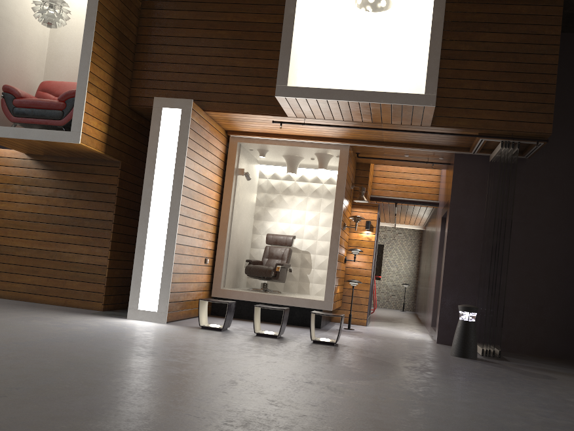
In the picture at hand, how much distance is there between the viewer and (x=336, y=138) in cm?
931

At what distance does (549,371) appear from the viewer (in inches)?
276

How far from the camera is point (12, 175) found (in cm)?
907

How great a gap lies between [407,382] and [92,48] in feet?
18.9

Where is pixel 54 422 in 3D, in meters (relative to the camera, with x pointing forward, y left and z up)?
(2.98, 1.20, -1.06)

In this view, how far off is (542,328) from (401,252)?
9.76m

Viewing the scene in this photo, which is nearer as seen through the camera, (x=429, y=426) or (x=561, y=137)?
(x=429, y=426)

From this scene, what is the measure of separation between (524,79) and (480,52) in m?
0.70

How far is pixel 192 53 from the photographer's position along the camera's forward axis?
872 cm

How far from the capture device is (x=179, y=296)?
8235 mm

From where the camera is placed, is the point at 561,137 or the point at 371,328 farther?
the point at 371,328

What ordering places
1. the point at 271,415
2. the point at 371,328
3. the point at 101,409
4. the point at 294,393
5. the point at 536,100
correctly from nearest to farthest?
the point at 101,409, the point at 271,415, the point at 294,393, the point at 536,100, the point at 371,328

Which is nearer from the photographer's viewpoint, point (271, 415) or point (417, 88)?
point (271, 415)

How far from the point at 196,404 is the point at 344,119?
532cm

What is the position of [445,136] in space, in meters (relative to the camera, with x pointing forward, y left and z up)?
(8.38, -2.29, 1.15)

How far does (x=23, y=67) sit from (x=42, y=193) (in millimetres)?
1847

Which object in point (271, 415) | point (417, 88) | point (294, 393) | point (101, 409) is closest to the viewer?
point (101, 409)

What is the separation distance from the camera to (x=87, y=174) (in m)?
8.82

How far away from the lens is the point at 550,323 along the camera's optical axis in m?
8.70

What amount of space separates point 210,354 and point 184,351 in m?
0.26

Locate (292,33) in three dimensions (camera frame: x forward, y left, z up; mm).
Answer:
(7494, -74, 2303)

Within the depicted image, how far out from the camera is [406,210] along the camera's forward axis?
1308cm

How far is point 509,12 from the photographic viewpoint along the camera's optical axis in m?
7.95
